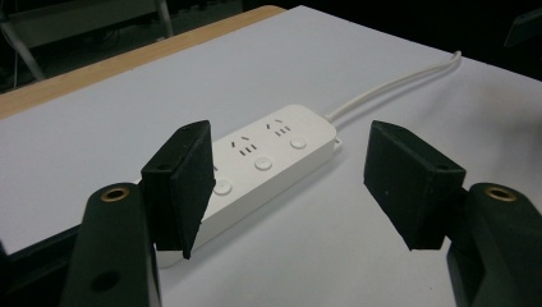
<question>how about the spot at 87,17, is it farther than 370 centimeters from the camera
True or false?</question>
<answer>false</answer>
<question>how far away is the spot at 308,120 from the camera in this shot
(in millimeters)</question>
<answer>285 millimeters</answer>
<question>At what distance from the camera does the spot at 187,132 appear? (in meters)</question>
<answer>0.101 meters</answer>
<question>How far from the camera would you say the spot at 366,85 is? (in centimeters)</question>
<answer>38.9 centimeters</answer>
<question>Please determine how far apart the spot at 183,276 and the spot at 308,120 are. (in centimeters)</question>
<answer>18.1 centimeters</answer>
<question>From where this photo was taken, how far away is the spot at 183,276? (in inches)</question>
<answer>8.1 inches</answer>
